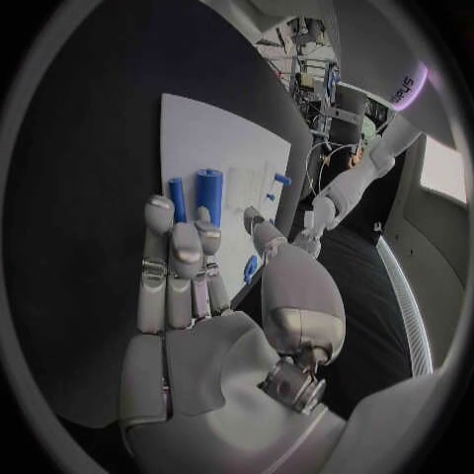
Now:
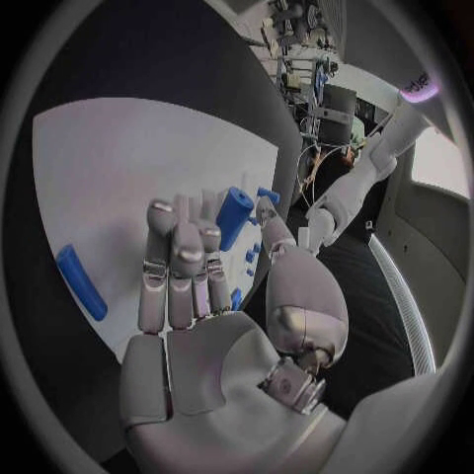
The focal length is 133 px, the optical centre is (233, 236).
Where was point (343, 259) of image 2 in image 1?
[349, 256]
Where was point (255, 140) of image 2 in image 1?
[274, 136]
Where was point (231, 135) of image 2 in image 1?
[260, 131]
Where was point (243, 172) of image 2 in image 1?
[265, 157]
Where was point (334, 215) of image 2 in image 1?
[336, 203]
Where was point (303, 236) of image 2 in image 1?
[309, 218]
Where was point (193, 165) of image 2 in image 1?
[239, 147]
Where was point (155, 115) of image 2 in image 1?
[223, 114]
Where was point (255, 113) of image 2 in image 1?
[275, 116]
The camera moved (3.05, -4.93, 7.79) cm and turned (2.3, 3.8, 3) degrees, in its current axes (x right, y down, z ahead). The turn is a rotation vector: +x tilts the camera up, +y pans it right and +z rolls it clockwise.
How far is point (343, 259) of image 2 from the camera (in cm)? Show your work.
Match in image 1: (349, 256)
Lens distortion: too large to triangulate
Depth by eye ≈ 154.7 cm
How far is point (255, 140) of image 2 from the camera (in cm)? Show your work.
Match in image 1: (274, 136)
Lens distortion: too large to triangulate
Depth by eye ≈ 20.1 cm
